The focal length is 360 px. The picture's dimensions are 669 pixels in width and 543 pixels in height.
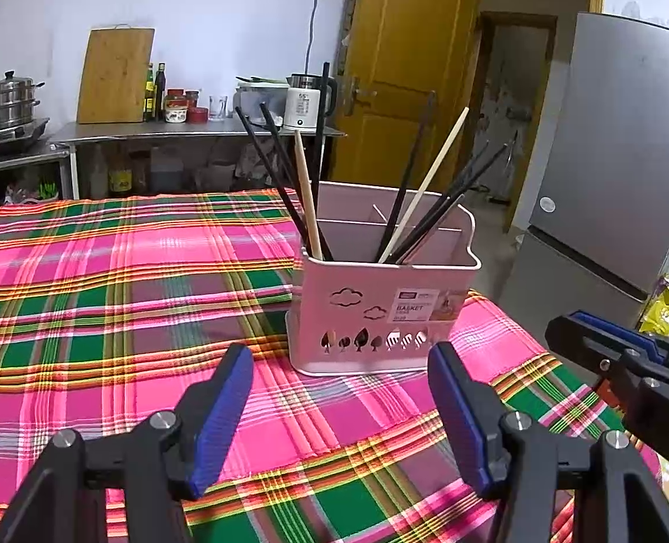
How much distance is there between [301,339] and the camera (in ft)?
0.944

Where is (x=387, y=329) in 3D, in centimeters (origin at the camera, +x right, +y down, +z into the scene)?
(4.4, 4.8, 29.3)

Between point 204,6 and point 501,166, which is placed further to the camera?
point 501,166

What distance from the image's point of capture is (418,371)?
0.320 metres

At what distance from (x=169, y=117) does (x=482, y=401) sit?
159.1cm

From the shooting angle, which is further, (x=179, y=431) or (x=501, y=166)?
(x=501, y=166)

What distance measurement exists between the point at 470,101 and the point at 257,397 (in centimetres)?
350.7

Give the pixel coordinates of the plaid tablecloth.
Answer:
[81, 322]

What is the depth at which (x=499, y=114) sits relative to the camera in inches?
131.02

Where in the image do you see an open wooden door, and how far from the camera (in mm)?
(402, 48), 1480 mm

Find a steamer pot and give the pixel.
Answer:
(7, 100)

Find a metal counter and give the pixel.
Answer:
(139,134)

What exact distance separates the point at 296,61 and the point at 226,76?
1.245ft

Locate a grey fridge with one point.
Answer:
[618,159]

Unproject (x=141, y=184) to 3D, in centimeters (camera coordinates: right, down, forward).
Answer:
(-86.4, -37.9, 141.2)

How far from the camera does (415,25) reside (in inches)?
56.81

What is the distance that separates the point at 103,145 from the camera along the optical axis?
1.206 metres

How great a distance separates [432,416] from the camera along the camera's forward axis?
27.1 cm

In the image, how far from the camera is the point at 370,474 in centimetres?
22.0

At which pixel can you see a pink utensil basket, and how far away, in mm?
(379, 316), 285 mm

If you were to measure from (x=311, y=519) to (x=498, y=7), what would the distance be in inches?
144.45

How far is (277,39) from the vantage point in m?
1.502

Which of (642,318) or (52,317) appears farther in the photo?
(642,318)
